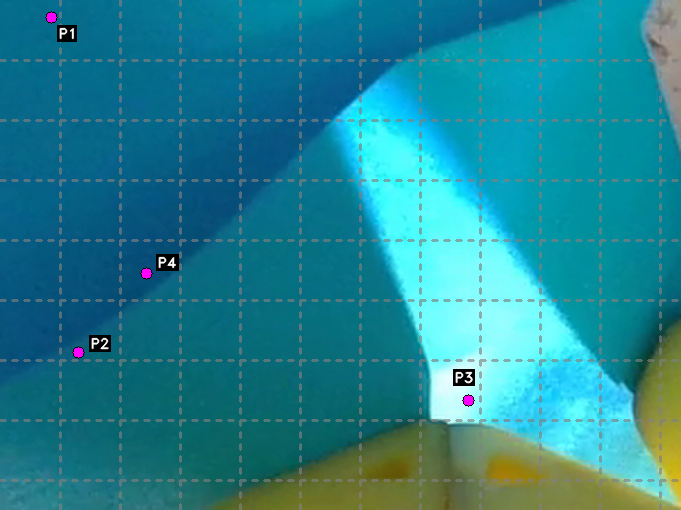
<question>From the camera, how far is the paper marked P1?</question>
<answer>Approximately 7.0 cm.</answer>
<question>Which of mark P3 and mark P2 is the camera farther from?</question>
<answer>Mark P3.</answer>
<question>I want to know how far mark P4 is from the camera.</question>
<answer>Approximately 7.8 cm.</answer>
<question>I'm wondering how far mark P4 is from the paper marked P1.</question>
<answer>Approximately 2.2 cm.</answer>
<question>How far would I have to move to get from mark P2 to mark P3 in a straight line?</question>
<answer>Approximately 4.1 cm.</answer>
